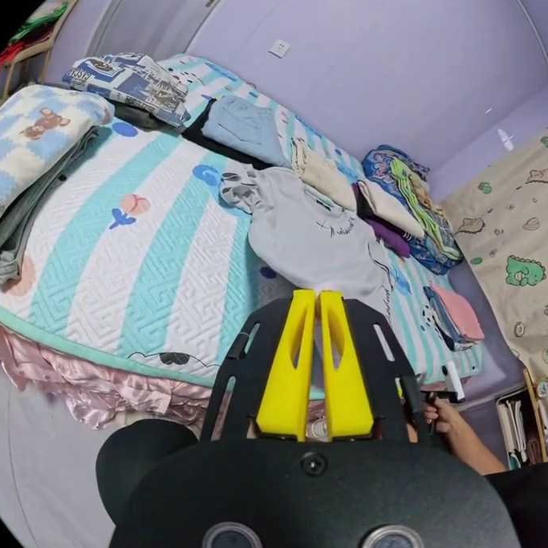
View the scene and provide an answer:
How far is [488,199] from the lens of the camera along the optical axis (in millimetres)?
1112

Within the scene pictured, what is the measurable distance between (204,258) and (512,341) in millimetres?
1606

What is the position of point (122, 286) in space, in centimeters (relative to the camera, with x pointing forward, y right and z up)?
(31.4, -23.7, -1.6)

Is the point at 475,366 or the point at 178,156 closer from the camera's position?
the point at 178,156

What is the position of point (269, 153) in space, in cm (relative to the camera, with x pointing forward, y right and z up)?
(73.3, -2.8, 41.7)

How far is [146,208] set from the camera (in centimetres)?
41.0

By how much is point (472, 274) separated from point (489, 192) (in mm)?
663

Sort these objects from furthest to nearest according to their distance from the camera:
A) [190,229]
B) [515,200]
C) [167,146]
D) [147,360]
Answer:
1. [515,200]
2. [167,146]
3. [190,229]
4. [147,360]

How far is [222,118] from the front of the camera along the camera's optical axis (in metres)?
0.68

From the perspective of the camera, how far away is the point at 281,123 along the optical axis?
117.9 centimetres

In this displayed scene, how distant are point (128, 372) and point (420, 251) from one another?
1475mm

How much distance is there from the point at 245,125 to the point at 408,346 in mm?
1003

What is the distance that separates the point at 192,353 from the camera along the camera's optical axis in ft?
1.12

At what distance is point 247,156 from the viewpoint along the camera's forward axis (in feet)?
2.35

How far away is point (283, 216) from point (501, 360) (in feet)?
5.07

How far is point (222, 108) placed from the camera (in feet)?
2.37

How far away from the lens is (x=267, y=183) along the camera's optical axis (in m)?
0.71

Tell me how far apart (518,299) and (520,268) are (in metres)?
0.20

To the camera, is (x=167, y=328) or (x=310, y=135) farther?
(x=310, y=135)

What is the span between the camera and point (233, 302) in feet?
1.36

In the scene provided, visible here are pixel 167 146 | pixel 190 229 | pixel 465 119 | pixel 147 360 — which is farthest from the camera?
pixel 465 119

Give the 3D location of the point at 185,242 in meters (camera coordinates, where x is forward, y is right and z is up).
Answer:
(0.424, -0.171, 0.061)

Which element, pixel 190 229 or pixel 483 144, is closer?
pixel 190 229
